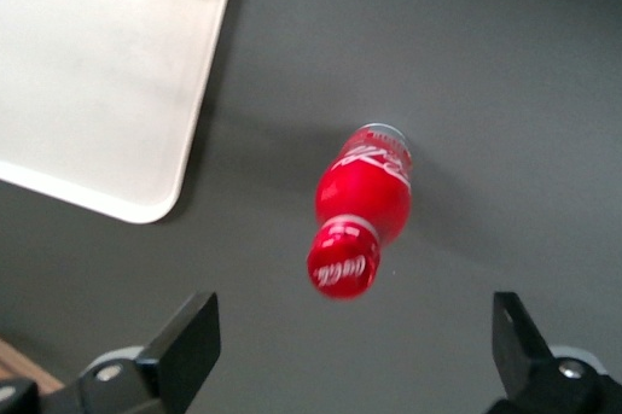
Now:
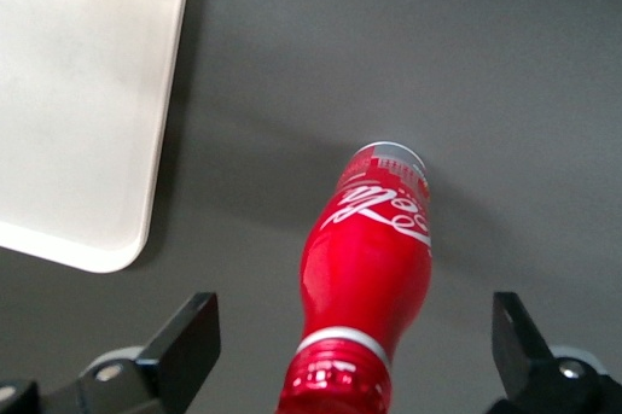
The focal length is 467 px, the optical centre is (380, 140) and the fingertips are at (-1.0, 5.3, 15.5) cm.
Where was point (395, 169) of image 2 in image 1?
[386, 140]
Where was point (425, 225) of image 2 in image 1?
[407, 176]
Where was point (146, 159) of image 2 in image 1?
[184, 128]
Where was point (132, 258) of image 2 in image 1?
[164, 212]
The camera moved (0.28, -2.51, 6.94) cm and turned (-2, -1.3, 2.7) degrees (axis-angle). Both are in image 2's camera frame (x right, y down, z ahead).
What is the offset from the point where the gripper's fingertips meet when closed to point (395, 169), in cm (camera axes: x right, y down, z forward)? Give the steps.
Same point in image 1: (386, 140)
Lens distortion: small
Corrected for the turn = (386, 140) rotated by (2, 1.3, -2.7) degrees = (396, 123)
Shift in y = 123 - 169 = -46 px
Pixels from centre = 123 - 140 = -17 px
Depth = (focal length * move down - pixels from centre * move ahead) / shift = (467 * (-2.51) - (-17) * 6.94) / (-46) = (-1172.17 - (-117.98)) / (-46) = -1054.19 / (-46) = 22.9 cm
Right of the camera = (x - centre x) * depth / focal length = (395 - 380) * 22.9 / 467 = 0.7 cm
Down from the camera = (y - centre y) * depth / focal length = (169 - 140) * 22.9 / 467 = 1.4 cm
Offset = (right, down, depth) - fingertips = (0.7, 1.4, 22.9) - (-1.0, 5.3, 15.5) = (1.7, -3.9, 7.4) cm
Would the fingertips close on that exact spot? no
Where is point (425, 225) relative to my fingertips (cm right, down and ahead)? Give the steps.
Same point in image 1: (407, 176)
Lens distortion: small
Corrected for the turn = (407, 176) rotated by (2, 1.3, -2.7) degrees = (419, 158)
Shift in y = 158 - 225 = -67 px
Pixels from centre = 158 - 140 = 18 px
Depth = (focal length * move down - pixels from centre * move ahead) / shift = (467 * (-2.51) - 18 * 6.94) / (-67) = (-1172.17 - 124.92) / (-67) = -1297.09 / (-67) = 19.4 cm
Right of the camera = (x - centre x) * depth / focal length = (425 - 380) * 19.4 / 467 = 1.9 cm
Down from the camera = (y - centre y) * depth / focal length = (225 - 140) * 19.4 / 467 = 3.5 cm
Offset = (right, down, depth) - fingertips = (1.9, 3.5, 19.4) - (-1.0, 5.3, 15.5) = (2.9, -1.8, 3.9) cm
Would the fingertips close on that exact spot? no
